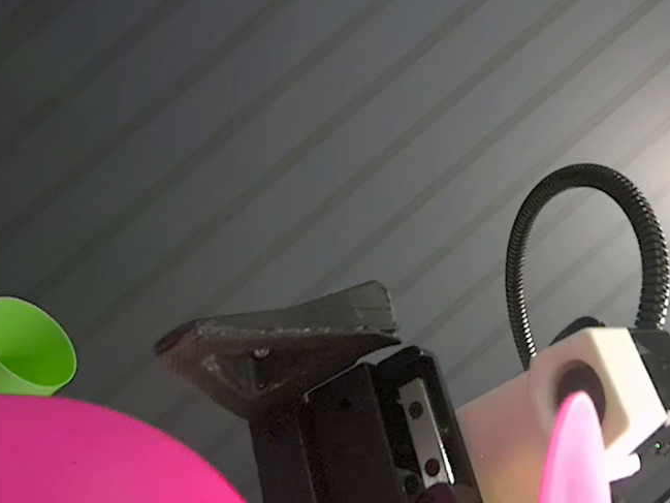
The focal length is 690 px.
Point (432, 451) is at a depth of 24.6 centimeters.
Point (432, 451) and point (78, 415) are 12.3 centimeters apart.
The estimated depth of point (576, 60) from the camera is 68.6 centimeters.
The camera depth at point (68, 59) is 72.7 centimeters.
Taking depth into account, point (576, 60) and point (104, 107) are 46.3 centimeters apart.
